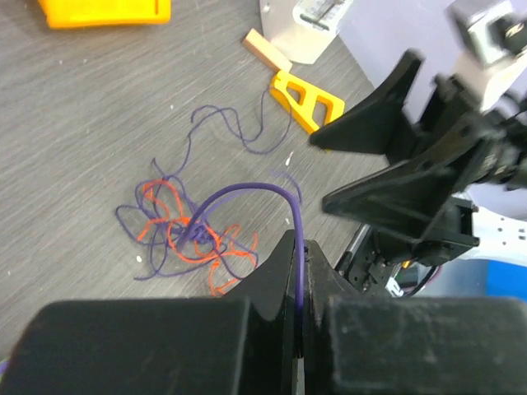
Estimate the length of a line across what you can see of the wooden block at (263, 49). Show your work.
Real size ≈ 7.2 cm
Edges: (247, 35), (287, 71)
Apparent size = √((287 − 247)² + (71 − 35)²) = 54 px
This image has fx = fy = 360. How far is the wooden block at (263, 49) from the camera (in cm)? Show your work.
Depth = focal length × real size ÷ apparent size = 360 × 7.2 ÷ 54 = 48.0 cm
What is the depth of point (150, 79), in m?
0.394
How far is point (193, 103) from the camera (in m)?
0.421
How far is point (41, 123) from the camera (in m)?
0.317
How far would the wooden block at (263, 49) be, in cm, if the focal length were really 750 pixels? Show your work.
Depth = focal length × real size ÷ apparent size = 750 × 7.2 ÷ 54 = 100.0 cm
